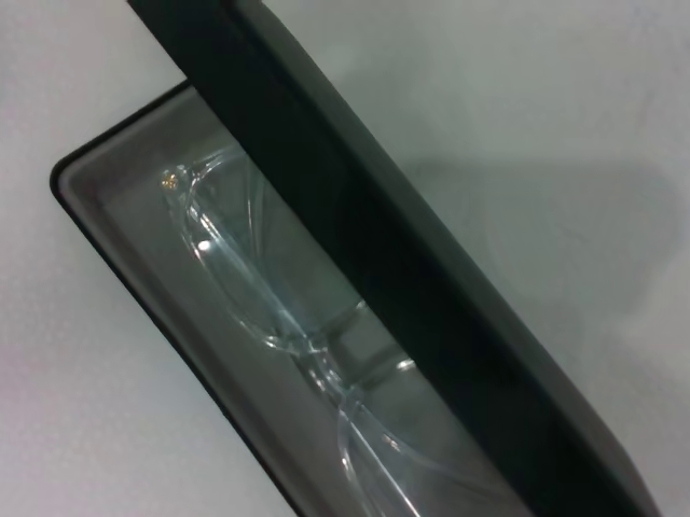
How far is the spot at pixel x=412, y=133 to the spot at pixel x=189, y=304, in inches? 4 inches
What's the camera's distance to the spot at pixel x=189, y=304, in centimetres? 20 centimetres
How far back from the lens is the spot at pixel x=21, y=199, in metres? 0.20 metres
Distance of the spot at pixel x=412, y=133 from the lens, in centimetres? 23 centimetres
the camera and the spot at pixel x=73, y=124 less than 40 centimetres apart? yes
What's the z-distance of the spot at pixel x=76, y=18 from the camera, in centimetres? 21 centimetres
